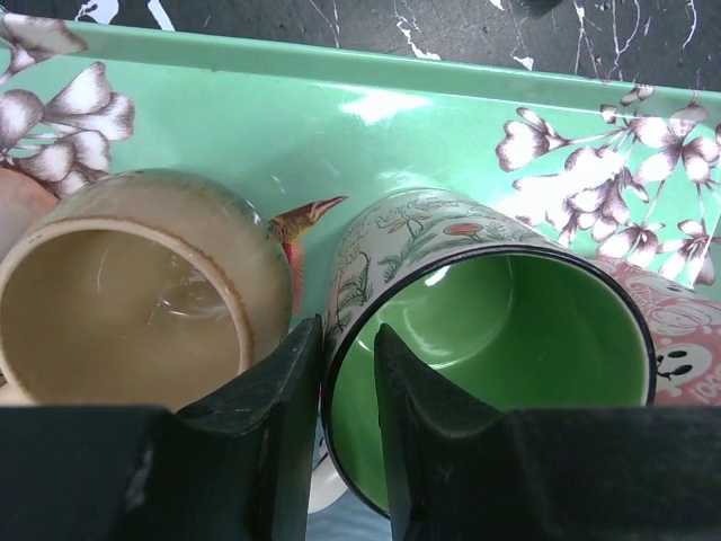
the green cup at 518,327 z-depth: 193 millimeters
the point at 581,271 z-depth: 122 millimeters
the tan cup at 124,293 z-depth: 206 millimeters
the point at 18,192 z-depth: 190 millimeters
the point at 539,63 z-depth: 206 millimeters
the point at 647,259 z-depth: 234 millimeters
